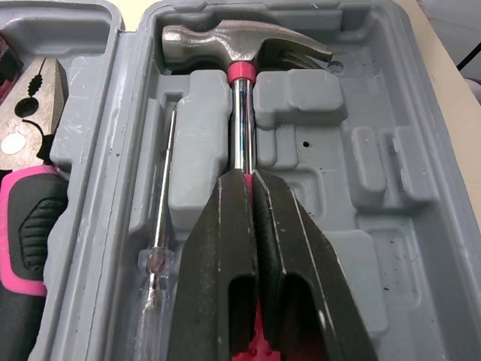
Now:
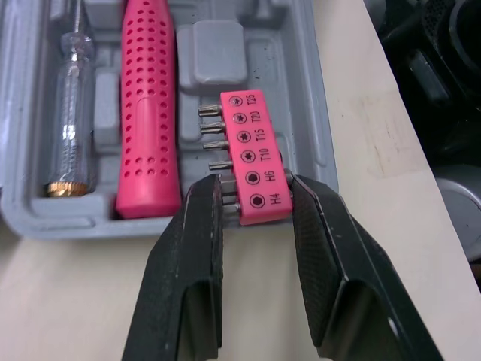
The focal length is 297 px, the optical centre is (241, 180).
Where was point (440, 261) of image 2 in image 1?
out of view
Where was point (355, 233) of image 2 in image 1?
on the gripper
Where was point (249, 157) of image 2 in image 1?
out of view
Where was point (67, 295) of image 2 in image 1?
out of view
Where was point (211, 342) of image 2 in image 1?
on the gripper
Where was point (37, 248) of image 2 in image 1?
out of view
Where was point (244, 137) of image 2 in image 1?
out of view
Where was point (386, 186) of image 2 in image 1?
out of view
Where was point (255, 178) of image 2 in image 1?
out of view
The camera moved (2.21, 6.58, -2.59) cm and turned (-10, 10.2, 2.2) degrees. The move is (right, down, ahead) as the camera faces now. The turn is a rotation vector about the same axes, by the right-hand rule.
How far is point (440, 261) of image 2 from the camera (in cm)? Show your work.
Match in image 1: out of view, so can't triangulate
Estimated depth ≈ 12.2 cm
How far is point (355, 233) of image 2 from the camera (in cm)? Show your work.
Match in image 1: it moves with the camera, so can't triangulate
Estimated depth ≈ 6.5 cm
